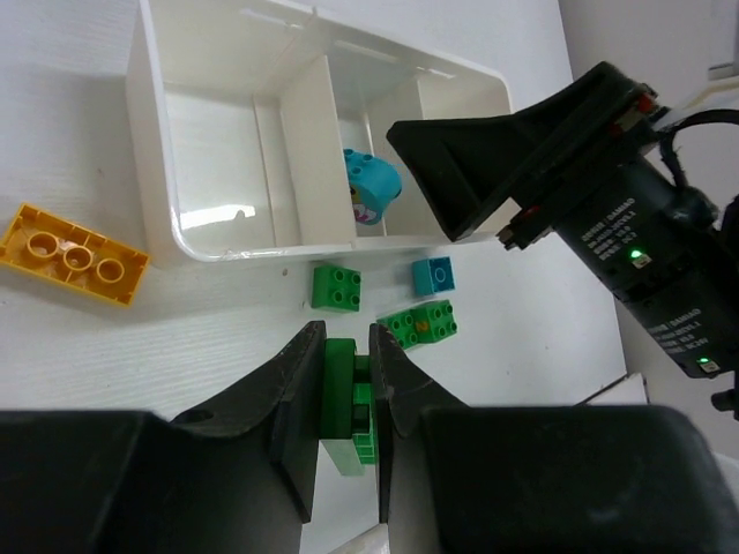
> To push the green lego at <337, 285> closer to the yellow lego at <42, 245>, which way in the camera image should the gripper shove it, right or left?
left
> To get the yellow lego at <42, 245> out of the picture by the shortest sideways route, do I slide it right or left?
left
> Suppose you skip the yellow lego at <42, 245> except when it is farther from the camera than the green lego at <337, 285>. Do you skip the yellow lego at <42, 245>?
yes
